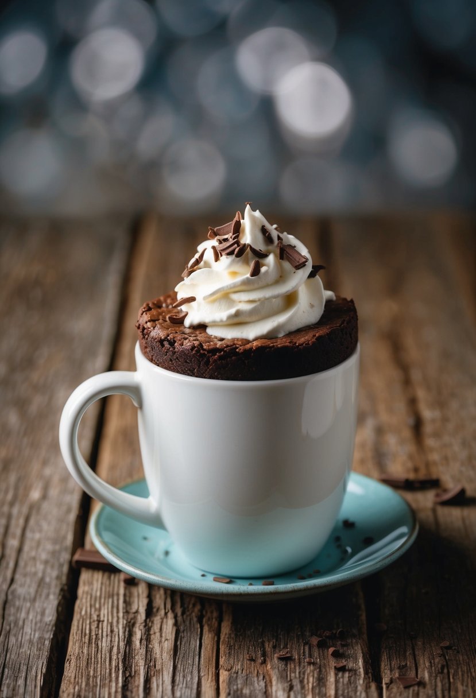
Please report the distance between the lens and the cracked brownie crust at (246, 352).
Looks like 41.7 cm.
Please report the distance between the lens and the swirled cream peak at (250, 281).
Looks like 43.5 cm.
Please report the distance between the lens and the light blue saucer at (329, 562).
Looks like 46.5 cm.
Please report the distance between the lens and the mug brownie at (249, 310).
Looks like 43.0 cm.
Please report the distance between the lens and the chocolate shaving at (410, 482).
Looks like 53.4 cm.
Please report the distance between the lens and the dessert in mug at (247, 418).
Looks like 42.4 cm.
